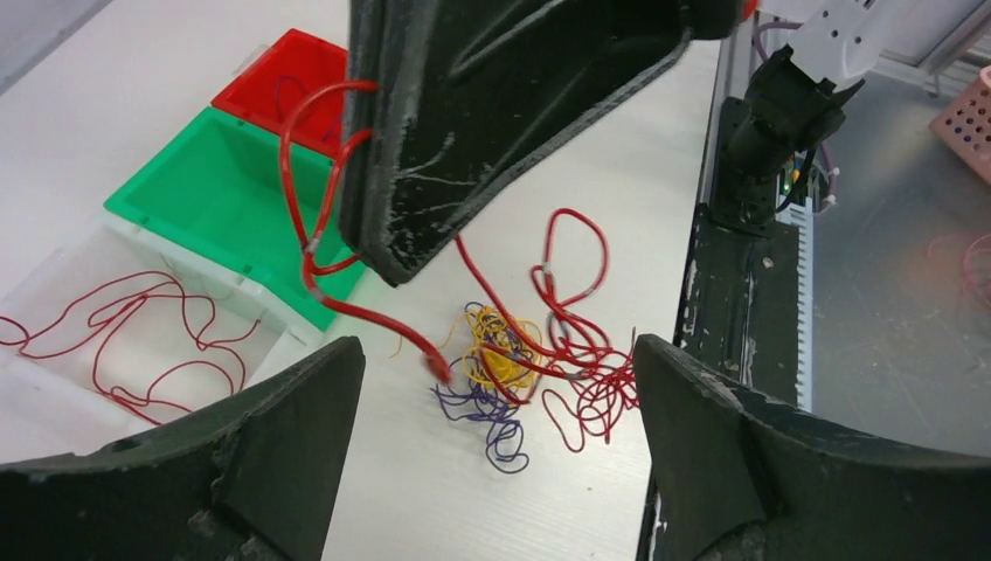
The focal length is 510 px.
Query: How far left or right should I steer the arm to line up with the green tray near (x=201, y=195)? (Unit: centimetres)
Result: Left: 26.4cm
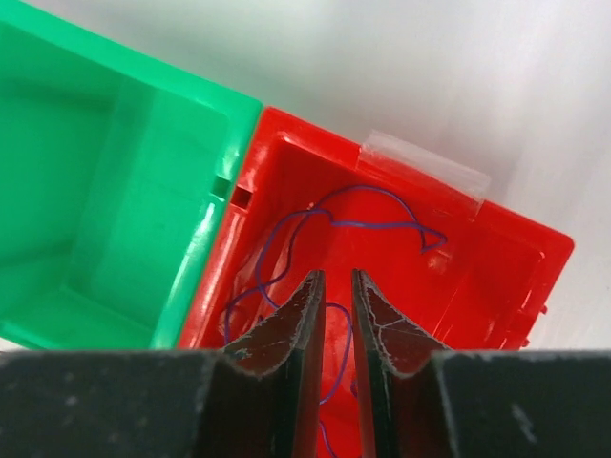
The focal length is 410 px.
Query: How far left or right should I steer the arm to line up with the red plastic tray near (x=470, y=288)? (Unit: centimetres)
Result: Right: 7.0cm
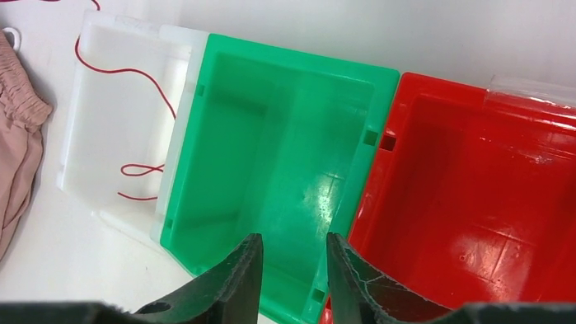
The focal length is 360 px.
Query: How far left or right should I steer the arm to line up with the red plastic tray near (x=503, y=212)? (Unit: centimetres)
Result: Right: 13.3cm
